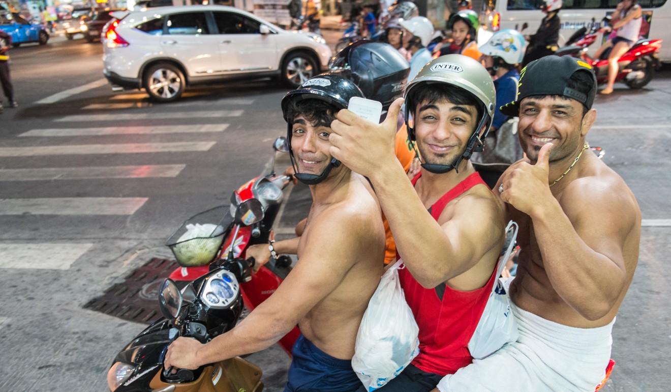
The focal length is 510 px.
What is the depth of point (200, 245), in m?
2.98
